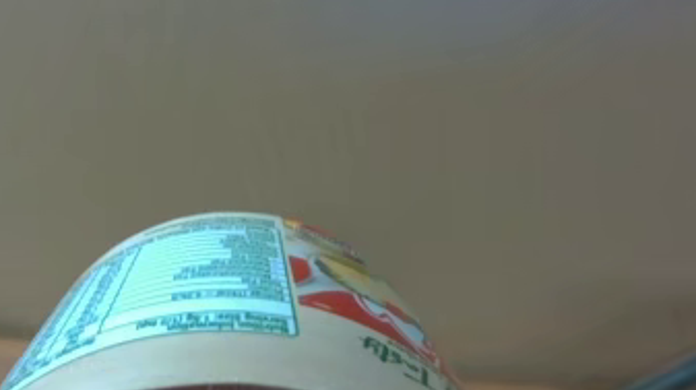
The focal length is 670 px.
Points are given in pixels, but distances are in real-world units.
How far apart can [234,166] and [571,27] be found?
4.38 inches

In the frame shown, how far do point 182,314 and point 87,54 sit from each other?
0.168 metres

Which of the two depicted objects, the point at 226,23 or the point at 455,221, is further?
the point at 455,221

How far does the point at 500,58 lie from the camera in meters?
0.180

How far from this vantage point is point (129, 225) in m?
0.265

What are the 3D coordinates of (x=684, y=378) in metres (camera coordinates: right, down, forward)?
(0.105, 0.059, 0.232)

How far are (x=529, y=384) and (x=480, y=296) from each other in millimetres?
44

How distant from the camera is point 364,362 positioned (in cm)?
7.1

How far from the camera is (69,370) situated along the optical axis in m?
0.066

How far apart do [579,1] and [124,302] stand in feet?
0.435

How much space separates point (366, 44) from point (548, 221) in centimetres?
7.5

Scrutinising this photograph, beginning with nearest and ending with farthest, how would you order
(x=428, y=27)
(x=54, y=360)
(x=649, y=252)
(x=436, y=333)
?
1. (x=54, y=360)
2. (x=428, y=27)
3. (x=649, y=252)
4. (x=436, y=333)

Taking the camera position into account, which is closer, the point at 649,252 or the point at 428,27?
the point at 428,27

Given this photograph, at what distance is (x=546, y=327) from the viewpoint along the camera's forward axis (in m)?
0.236

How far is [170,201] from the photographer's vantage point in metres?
0.248

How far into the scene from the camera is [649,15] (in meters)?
0.165

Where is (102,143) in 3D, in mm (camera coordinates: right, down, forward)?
(-91, -19, 238)

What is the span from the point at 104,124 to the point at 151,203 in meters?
0.037

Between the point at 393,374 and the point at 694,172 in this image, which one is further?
the point at 694,172

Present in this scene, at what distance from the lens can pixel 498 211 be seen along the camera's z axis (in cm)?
21.1

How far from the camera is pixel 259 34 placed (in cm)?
19.3

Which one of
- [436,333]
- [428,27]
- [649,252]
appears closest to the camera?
[428,27]

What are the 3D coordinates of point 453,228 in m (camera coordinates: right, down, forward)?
(0.032, 0.011, 0.220)
